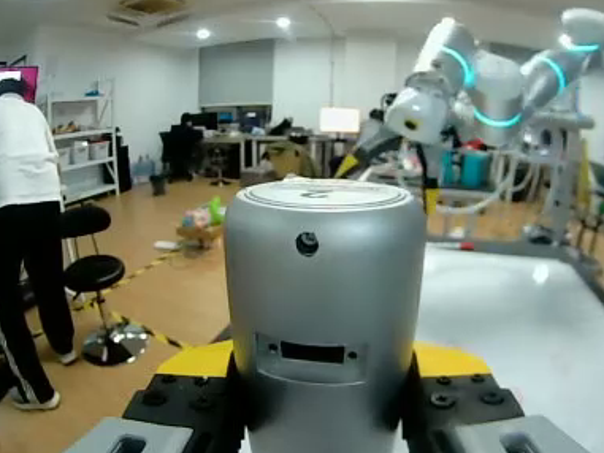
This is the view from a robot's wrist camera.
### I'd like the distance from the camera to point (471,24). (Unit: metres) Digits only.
3.50

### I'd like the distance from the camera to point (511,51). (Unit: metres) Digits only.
3.93

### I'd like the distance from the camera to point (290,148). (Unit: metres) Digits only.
3.82

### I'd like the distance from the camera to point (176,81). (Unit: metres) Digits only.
5.29

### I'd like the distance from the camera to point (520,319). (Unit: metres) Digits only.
0.44

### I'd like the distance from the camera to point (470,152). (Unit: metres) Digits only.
1.49

